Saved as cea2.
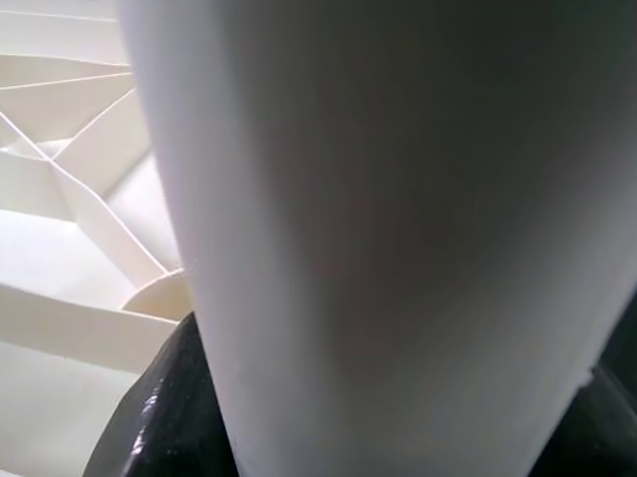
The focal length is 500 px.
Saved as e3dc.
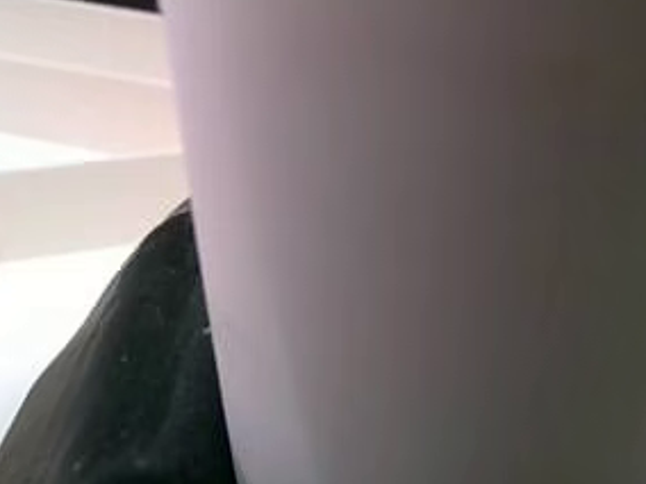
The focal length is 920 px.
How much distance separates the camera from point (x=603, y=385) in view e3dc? 56 mm.
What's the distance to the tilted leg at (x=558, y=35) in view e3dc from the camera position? 42 mm.
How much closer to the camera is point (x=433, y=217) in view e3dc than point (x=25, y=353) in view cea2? 125 mm.
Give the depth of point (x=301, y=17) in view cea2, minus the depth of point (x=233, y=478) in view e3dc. -26 mm.
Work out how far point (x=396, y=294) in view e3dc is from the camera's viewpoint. 54 mm.
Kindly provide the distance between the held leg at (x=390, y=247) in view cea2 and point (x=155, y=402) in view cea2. 34 mm.
